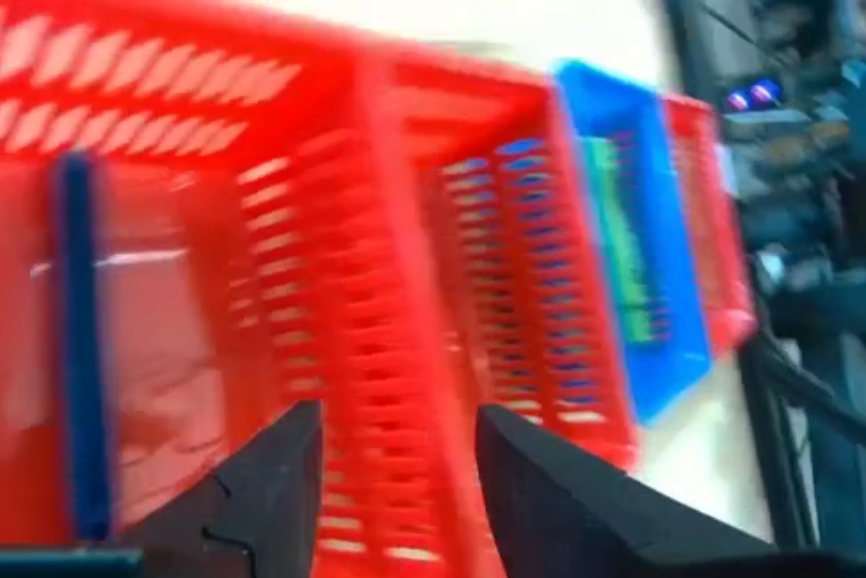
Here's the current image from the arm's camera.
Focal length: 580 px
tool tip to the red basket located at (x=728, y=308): 37.6 cm
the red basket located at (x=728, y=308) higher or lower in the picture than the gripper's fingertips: higher
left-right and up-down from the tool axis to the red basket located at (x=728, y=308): right 24.8 cm and down 6.7 cm
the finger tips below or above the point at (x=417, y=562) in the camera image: above
